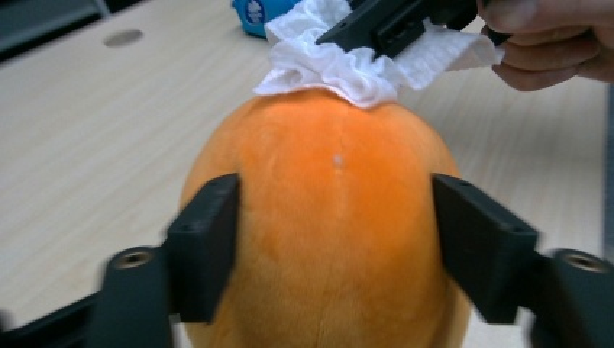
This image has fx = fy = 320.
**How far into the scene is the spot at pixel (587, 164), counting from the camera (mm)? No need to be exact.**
211 millimeters.

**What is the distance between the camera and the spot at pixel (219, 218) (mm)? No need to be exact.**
71 millimeters.

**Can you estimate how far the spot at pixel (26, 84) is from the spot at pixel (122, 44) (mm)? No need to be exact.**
113 millimeters.

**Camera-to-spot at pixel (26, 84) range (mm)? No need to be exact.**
349 millimeters.

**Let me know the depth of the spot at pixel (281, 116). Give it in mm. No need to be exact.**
99 millimeters.

